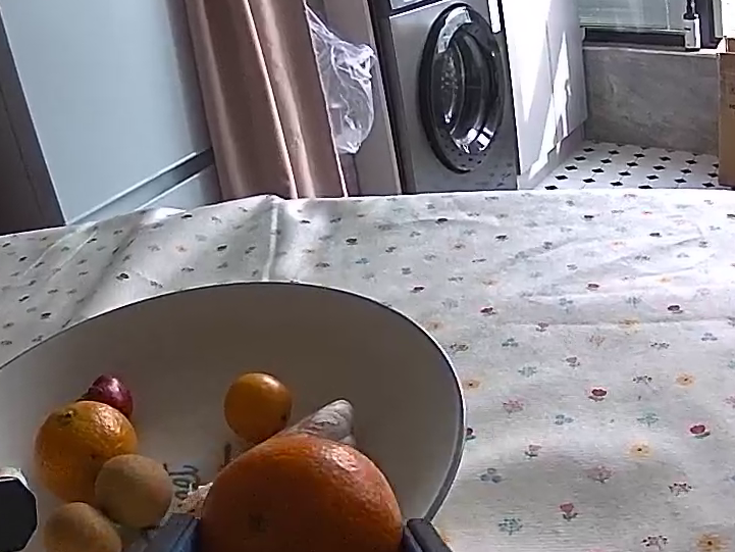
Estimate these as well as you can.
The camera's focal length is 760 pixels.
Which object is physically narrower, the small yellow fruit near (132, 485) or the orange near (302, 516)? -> The small yellow fruit
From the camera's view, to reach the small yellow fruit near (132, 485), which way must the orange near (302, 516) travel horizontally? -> Left
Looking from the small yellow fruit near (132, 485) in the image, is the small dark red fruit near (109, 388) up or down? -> Up
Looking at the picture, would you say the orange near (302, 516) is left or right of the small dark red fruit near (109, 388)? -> Right
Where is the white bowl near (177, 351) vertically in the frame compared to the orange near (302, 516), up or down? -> Up
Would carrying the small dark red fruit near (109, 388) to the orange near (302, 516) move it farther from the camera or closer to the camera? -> Closer
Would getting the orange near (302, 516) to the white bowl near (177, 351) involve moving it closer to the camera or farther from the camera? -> Farther
